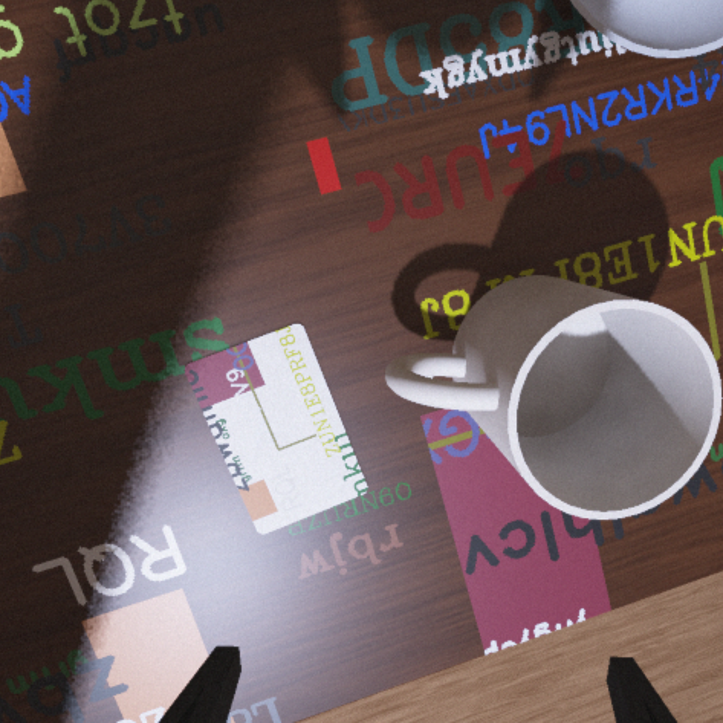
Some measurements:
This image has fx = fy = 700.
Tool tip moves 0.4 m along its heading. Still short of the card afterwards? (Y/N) N
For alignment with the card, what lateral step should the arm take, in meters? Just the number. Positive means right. -0.069
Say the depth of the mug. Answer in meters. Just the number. 0.333
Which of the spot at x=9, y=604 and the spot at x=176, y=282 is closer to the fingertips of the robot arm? spot at x=176, y=282
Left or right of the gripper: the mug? right
